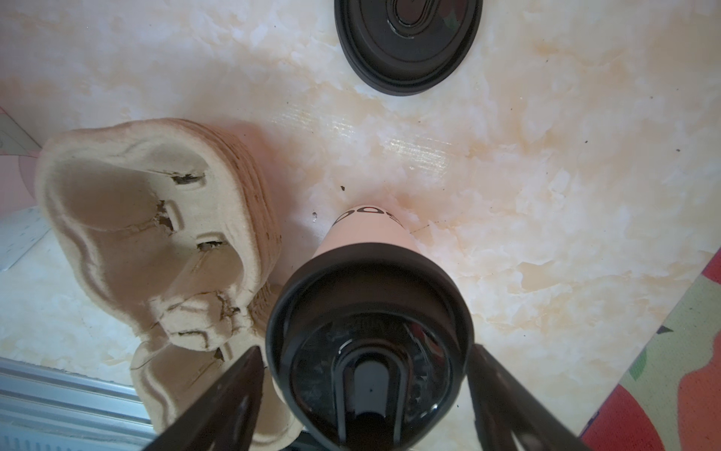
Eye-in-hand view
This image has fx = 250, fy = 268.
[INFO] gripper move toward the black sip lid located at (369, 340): right by 0.3 cm / up by 1.2 cm / back by 0.2 cm
